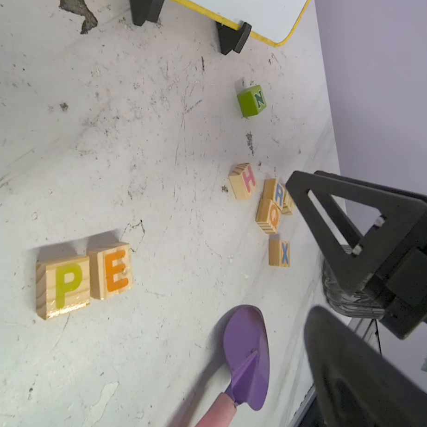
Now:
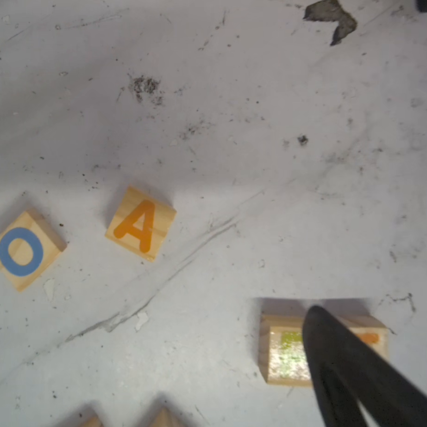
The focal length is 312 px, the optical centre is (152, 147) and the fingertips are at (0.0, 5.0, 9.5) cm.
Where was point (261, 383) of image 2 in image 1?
[40, 327]
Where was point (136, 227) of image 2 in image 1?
out of view
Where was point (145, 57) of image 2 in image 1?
out of view
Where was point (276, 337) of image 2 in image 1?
[51, 275]
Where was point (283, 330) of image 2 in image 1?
[57, 266]
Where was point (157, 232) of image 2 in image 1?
out of view
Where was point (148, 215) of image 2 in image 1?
out of view
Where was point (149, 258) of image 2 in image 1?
out of view
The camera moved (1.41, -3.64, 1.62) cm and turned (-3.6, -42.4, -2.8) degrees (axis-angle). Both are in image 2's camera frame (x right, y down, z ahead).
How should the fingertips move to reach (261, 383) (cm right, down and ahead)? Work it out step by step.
Same point in image 1: (40, 327)
Lens distortion: small
With the camera's turn undone = (40, 327) rotated by (3.6, 42.4, 2.8) degrees = (273, 303)
Disparity in y = 303 - 383 = -80 px
Pixels from centre = 303 - 147 = 156 px
Depth = (focal length · move down - pixels from centre · move ahead) / disparity = (312 · (-3.64) - 156 · 1.62) / (-80) = (-1135.68 - 252.72) / (-80) = -1388.4 / (-80) = 17.4 cm
Right of the camera ≈ 6.1 cm
Down from the camera ≈ 12.3 cm
Offset = (right, down, depth) - fingertips = (6.1, 12.3, 17.4) - (0.0, 5.0, 9.5) = (6.1, 7.3, 7.9) cm
If I closed now, would that point be between the fingertips? no
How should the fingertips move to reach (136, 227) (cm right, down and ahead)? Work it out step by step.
Same point in image 1: out of view, so can't triangulate
Depth by eye ≈ 16.9 cm
Right of the camera ≈ -0.8 cm
Down from the camera ≈ 4.0 cm
Offset = (right, down, depth) - fingertips = (-0.8, 4.0, 16.9) - (0.0, 5.0, 9.5) = (-0.8, -1.0, 7.4) cm
If I closed now, would that point be between the fingertips? no
